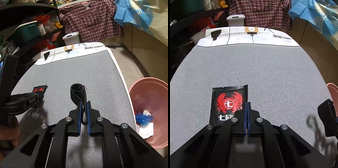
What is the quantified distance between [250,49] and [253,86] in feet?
0.462

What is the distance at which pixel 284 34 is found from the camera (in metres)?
0.322

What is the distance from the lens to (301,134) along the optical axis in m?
0.108

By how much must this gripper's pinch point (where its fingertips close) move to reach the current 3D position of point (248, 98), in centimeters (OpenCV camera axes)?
(0.1, -0.9, 1.5)

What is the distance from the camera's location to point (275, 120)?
124 mm

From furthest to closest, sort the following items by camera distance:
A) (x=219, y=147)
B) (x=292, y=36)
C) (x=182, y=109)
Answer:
1. (x=292, y=36)
2. (x=182, y=109)
3. (x=219, y=147)

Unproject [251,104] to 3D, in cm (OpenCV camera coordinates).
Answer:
(-0.4, 3.6, 13.9)

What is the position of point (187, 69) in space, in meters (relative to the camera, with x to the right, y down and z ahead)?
(-0.185, -0.040, 0.164)

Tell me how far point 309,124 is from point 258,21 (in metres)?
1.103

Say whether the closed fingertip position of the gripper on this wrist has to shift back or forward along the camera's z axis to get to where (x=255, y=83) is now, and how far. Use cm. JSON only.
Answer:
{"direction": "forward", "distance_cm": 3.4}

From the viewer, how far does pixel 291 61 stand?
8.41 inches

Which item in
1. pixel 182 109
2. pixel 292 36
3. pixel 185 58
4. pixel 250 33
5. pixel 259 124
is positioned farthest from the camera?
pixel 292 36

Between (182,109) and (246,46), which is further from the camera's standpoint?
(246,46)

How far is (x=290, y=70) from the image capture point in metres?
0.193

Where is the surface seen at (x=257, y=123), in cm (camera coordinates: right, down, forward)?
(0.4, 4.1, 7.5)

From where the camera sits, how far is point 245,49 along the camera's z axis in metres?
0.235

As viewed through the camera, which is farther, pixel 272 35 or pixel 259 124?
pixel 272 35

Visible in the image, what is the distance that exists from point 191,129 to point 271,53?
27.7cm

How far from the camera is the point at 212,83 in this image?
156mm

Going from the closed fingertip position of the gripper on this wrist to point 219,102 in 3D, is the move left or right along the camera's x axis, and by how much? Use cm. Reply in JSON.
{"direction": "left", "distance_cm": 5.2}

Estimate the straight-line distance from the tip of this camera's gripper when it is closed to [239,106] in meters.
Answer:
0.014

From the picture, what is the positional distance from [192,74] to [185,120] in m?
0.120

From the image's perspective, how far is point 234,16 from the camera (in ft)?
1.892

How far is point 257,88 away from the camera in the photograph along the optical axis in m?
0.158

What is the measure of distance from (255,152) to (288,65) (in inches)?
8.33

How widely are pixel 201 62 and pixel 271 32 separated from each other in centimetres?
31.1

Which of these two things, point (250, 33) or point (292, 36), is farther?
point (292, 36)
